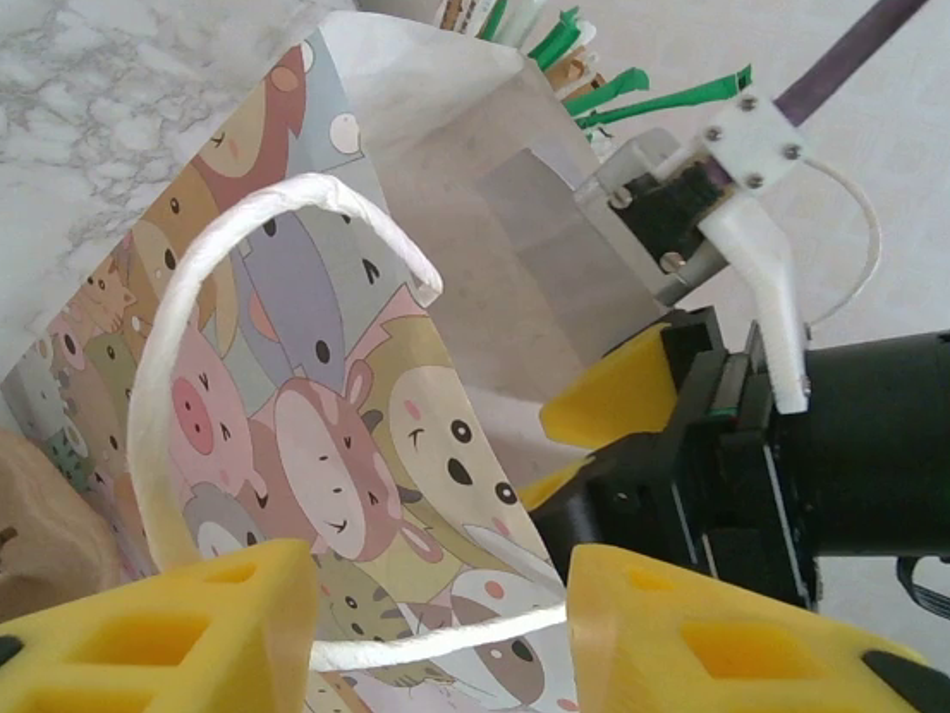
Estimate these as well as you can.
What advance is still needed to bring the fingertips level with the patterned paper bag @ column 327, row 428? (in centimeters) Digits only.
8.0

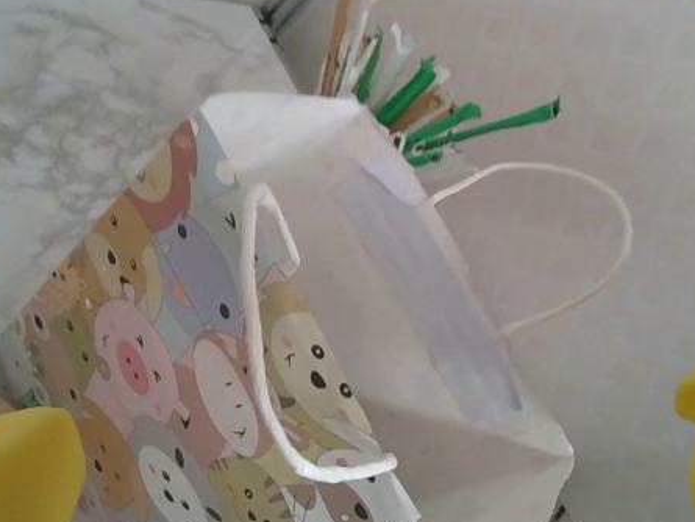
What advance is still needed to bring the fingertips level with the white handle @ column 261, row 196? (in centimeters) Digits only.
13.4

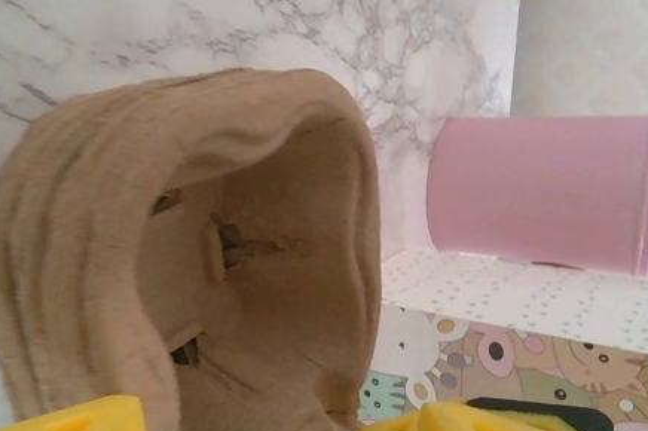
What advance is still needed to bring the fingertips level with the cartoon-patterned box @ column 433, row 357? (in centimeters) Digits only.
15.5

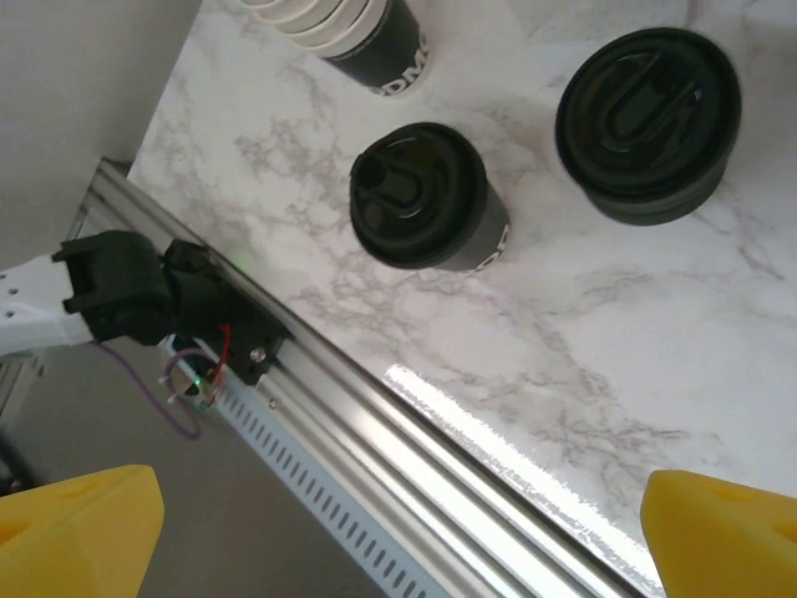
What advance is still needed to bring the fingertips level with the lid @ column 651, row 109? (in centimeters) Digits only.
19.1

